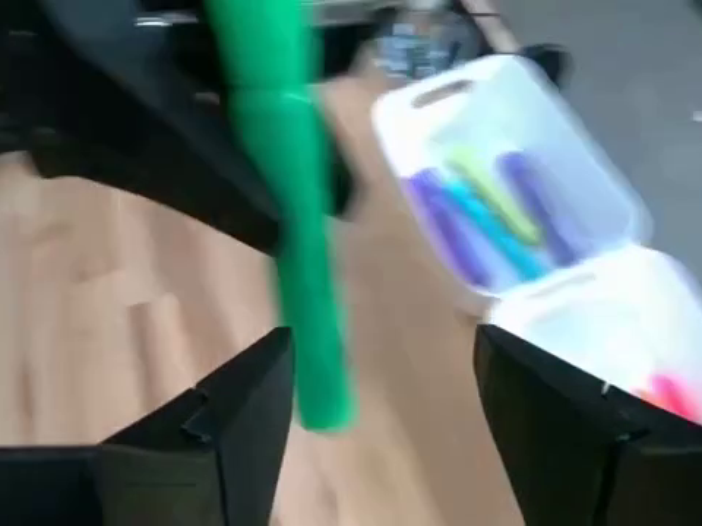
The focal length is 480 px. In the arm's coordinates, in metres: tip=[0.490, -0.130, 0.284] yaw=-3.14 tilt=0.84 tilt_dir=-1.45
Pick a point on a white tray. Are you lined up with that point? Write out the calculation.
White tray: pixel (514, 190)
Going straight down, the gripper lands at: (404, 457)
Offset right in the image: about 0.110 m
Offset up in the image: about 0.222 m
Image right, in the arm's axes = (cos(yaw), sin(yaw)) = (cos(-3.14), sin(-3.14)) = (-1.000, -0.002)
Image up, in the arm's axes = (-sin(yaw), cos(yaw)) = (0.002, -1.000)
Move = offset right * image right + offset up * image up = 0.110 * (-1.000, -0.002) + 0.222 * (0.002, -1.000) = (-0.110, -0.222) m
New position = tip + move = (0.490, -0.130) + (-0.110, -0.222) = (0.380, -0.352) m
Length of the move = sqrt((-0.110)^2 + (-0.222)^2) = 0.248 m
Lined up (within 0.02 m)? 0.248 >= 0.02, so no
